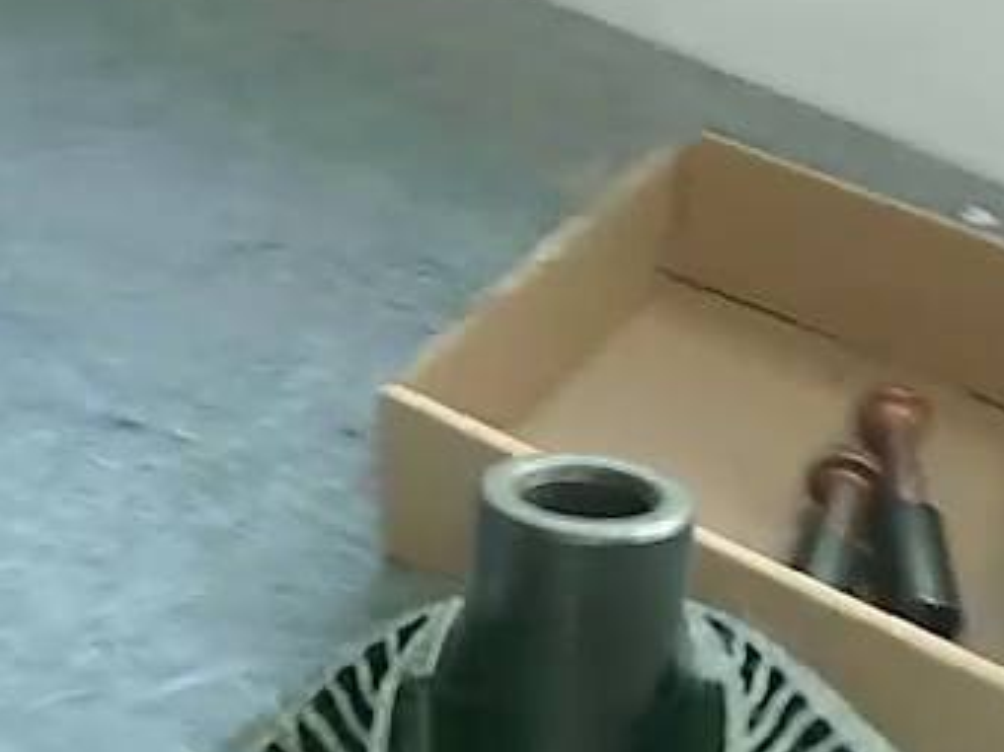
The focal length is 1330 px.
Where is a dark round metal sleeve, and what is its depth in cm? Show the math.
Pixel: (570, 620)
Edge pixels: (457, 663), (659, 695)
Apparent size = sqrt((659 - 457)^2 + (695 - 663)^2) = 205 px
Actual size ≈ 1.7 cm
Depth = focal length * actual size / apparent size = 1330 * 1.7 / 205 = 11.0 cm
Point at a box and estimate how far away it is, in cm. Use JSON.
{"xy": [703, 324], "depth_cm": 40.5}
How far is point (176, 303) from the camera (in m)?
0.390
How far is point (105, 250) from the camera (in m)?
0.408
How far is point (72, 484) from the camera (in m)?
0.329
